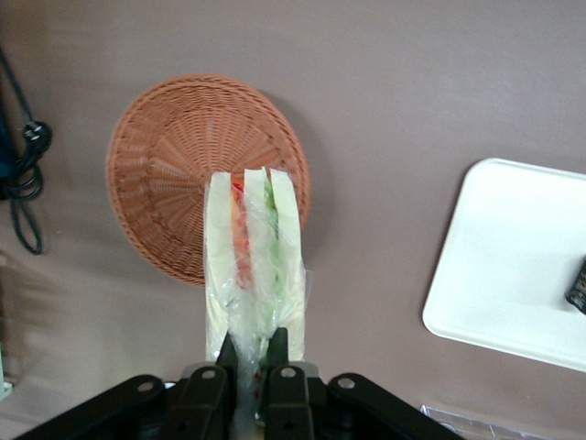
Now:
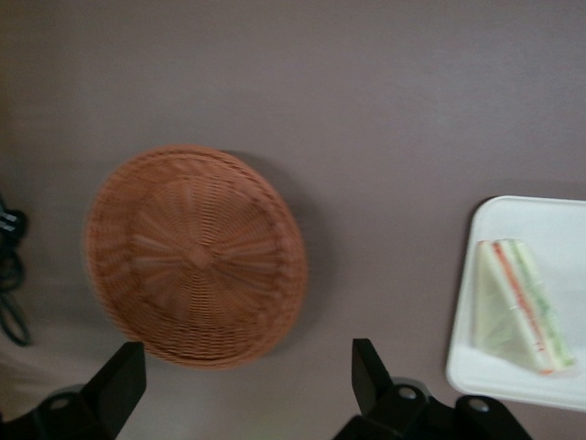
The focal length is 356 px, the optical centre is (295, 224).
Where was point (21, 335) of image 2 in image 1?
[34, 244]
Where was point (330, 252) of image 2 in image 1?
[332, 194]
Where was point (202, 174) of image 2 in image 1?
[225, 106]
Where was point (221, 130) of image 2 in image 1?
[246, 68]
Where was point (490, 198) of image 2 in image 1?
[483, 159]
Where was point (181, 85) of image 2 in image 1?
[215, 20]
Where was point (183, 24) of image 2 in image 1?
out of view
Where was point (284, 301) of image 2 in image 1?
hidden
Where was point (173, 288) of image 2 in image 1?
[183, 212]
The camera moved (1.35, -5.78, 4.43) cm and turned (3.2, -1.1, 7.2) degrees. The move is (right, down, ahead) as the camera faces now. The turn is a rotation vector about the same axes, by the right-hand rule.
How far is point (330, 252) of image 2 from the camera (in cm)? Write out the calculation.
Same point in image 1: (332, 194)
Lens distortion: small
With the camera's turn undone = (332, 194) rotated by (-3.2, 1.1, -7.2) degrees = (336, 209)
Disparity in y = 209 − 252 = -43 px
Pixels from centre = 209 − 224 = -15 px
Depth = (focal length × move down − pixels from centre × move ahead) ÷ disparity = (356 × (-5.78) − (-15) × 4.43) ÷ (-43) = (-2057.68 − (-66.45)) ÷ (-43) = -1991.23 ÷ (-43) = 46.3 cm
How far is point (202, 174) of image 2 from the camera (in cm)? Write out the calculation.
Same point in image 1: (225, 106)
Lens distortion: small
With the camera's turn undone = (225, 106) rotated by (-3.2, 1.1, -7.2) degrees = (220, 137)
Disparity in y = 137 − 174 = -37 px
Pixels from centre = 137 − 224 = -87 px
Depth = (focal length × move down − pixels from centre × move ahead) ÷ disparity = (356 × (-5.78) − (-87) × 4.43) ÷ (-37) = (-2057.68 − (-385.41)) ÷ (-37) = -1672.27 ÷ (-37) = 45.2 cm
